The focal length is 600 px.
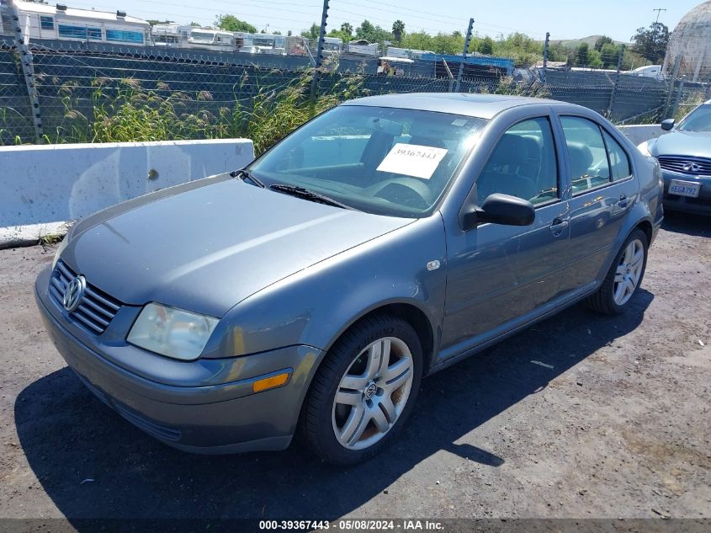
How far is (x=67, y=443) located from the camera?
287cm

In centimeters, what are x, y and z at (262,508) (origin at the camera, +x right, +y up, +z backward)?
(-40, -103, -254)

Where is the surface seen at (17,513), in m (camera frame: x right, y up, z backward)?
(-1.38, -1.01, -2.43)

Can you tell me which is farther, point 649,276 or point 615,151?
point 649,276

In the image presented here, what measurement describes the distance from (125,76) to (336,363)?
5.78 meters

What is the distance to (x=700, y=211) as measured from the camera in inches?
298

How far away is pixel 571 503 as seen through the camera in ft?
8.95

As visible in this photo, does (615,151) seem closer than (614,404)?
No

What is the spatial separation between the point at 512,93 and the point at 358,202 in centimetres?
912

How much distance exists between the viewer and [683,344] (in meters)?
4.46

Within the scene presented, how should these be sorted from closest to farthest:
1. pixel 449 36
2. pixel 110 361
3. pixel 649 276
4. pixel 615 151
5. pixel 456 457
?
pixel 110 361 < pixel 456 457 < pixel 615 151 < pixel 649 276 < pixel 449 36

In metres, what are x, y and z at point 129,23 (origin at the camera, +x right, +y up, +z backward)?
(-8.29, 8.91, -21.89)

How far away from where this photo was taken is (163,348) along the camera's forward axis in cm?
232

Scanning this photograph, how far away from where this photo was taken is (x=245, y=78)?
7.80 m

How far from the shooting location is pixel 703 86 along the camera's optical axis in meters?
17.7

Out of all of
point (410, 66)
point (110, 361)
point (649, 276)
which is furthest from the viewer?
point (410, 66)

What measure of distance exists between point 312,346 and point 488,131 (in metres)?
1.70

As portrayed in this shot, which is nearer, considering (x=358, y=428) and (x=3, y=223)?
(x=358, y=428)

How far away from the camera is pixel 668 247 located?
698 cm

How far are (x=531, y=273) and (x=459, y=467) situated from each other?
126cm

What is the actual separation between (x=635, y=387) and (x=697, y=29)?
52.1m

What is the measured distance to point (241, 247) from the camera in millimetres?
2619

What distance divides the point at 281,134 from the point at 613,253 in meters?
4.91
